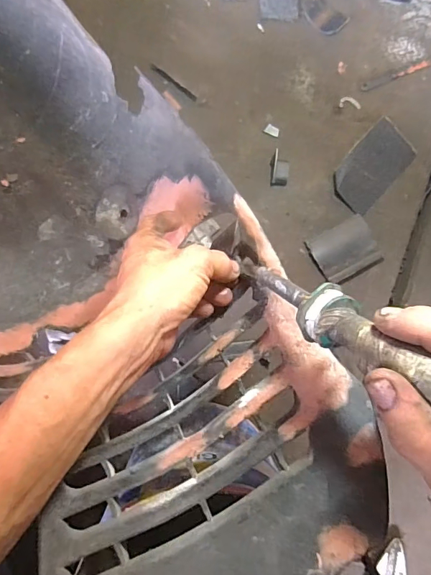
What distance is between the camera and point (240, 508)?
0.262 m

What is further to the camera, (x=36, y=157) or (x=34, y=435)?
(x=36, y=157)

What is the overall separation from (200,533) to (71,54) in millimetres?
478

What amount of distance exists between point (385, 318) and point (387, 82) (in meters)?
0.467

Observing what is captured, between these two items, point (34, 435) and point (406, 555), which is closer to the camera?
point (34, 435)

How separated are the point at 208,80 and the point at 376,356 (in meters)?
0.457

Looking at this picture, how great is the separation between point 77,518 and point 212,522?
0.305 feet

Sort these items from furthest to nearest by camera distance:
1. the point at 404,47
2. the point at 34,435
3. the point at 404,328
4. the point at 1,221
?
1. the point at 404,47
2. the point at 1,221
3. the point at 34,435
4. the point at 404,328

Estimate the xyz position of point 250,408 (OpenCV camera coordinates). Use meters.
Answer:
(0.024, 0.085, 0.296)

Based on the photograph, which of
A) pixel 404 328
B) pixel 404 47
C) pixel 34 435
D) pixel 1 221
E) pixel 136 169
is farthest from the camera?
pixel 404 47

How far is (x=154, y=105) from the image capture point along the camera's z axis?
1.279 ft

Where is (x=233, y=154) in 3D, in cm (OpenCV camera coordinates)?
(2.2, -16.9, 51.6)

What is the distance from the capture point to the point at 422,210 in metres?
0.548

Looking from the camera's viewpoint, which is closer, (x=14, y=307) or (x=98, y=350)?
(x=98, y=350)

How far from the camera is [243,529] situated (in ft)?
0.822

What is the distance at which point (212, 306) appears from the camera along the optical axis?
0.345 m

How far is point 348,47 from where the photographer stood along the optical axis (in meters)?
0.538

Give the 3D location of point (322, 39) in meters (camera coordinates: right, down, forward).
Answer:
(0.142, -0.331, 0.536)

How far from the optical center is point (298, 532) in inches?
9.33

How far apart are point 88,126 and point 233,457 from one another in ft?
1.270

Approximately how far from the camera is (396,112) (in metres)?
0.540

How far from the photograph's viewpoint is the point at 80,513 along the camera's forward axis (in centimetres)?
28.4

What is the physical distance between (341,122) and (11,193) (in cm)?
43.2
